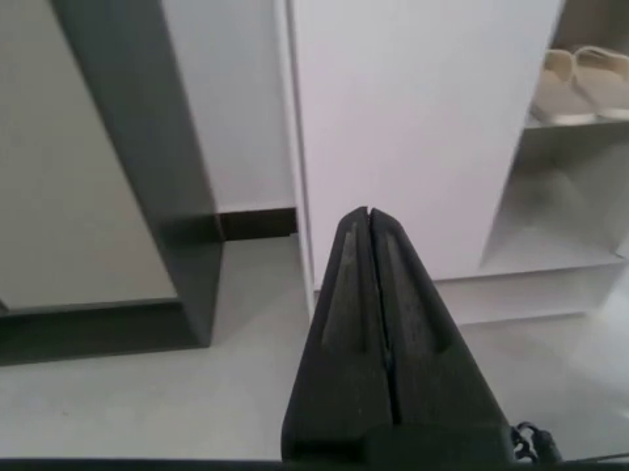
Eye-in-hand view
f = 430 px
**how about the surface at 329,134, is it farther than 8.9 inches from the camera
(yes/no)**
Yes

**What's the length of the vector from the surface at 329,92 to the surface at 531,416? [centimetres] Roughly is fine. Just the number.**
53

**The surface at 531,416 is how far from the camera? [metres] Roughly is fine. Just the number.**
0.59

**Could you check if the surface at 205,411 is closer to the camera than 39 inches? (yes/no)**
Yes

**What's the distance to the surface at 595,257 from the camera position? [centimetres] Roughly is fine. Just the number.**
61

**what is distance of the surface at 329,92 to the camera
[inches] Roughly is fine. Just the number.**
16

